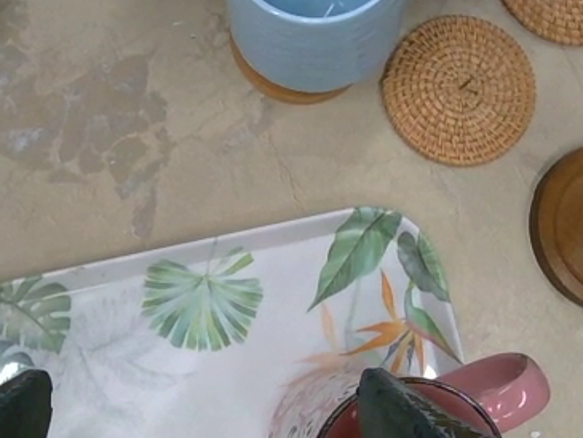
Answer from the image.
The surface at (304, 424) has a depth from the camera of 0.275 metres.
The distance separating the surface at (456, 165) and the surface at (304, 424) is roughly 0.207 metres.
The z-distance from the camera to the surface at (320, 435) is 0.247 metres.
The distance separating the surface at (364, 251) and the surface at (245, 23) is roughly 0.151 metres.
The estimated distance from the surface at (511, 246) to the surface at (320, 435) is 0.216 metres.
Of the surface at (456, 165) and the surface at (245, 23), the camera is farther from the surface at (456, 165).
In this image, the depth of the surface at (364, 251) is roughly 0.387 metres.
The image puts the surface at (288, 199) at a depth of 0.391 metres.
